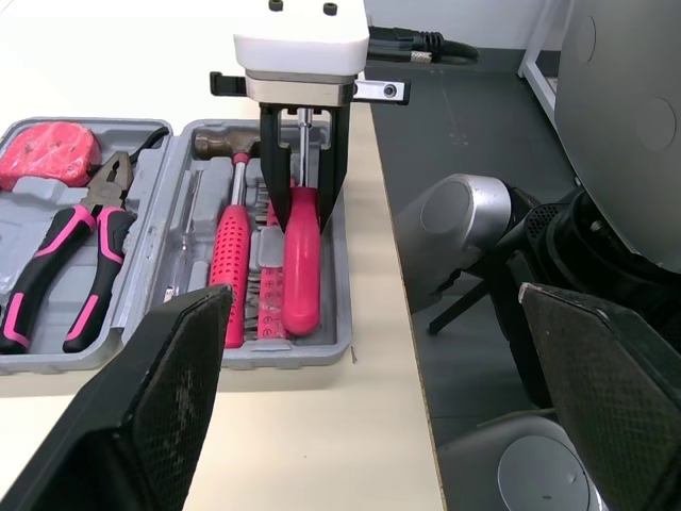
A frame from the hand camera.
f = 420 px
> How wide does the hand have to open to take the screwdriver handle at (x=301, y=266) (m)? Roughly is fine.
0.02 m
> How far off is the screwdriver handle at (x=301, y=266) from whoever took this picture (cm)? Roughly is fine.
23 cm
